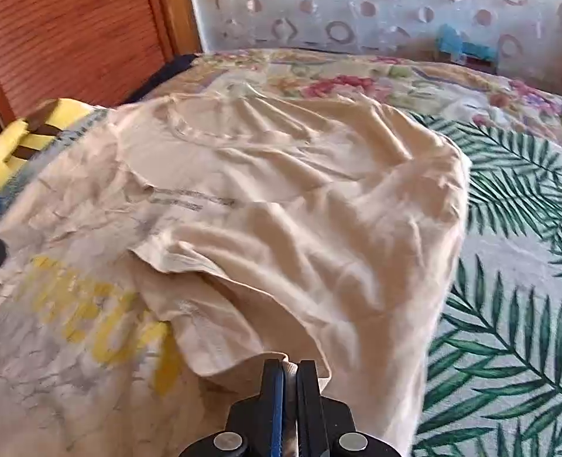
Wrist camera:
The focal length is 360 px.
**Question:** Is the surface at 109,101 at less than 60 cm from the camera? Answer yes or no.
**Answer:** no

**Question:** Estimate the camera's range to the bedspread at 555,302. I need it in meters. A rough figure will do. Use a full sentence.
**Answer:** The bedspread at 555,302 lies at roughly 0.18 m from the camera.

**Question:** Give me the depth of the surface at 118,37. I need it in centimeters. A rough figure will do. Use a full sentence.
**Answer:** From the lens, the surface at 118,37 is about 97 cm away.

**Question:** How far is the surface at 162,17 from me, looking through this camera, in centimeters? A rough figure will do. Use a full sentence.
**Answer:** In camera coordinates, the surface at 162,17 has a depth of 110 cm.

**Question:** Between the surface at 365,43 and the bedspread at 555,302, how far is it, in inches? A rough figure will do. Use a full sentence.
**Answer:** From the bedspread at 555,302 to the surface at 365,43 it is 76 in.

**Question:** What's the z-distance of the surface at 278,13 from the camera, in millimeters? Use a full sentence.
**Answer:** From where the picture was taken, the surface at 278,13 is about 1813 mm away.

